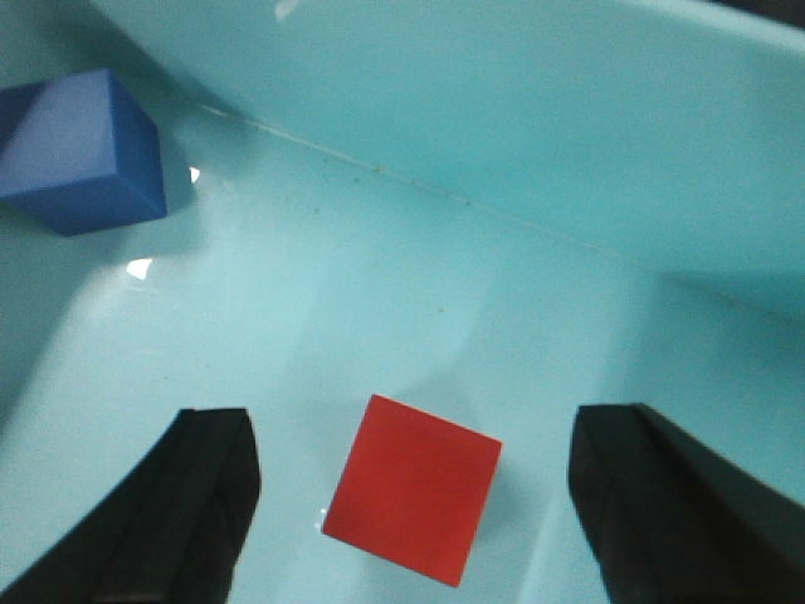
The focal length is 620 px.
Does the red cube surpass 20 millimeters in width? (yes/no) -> yes
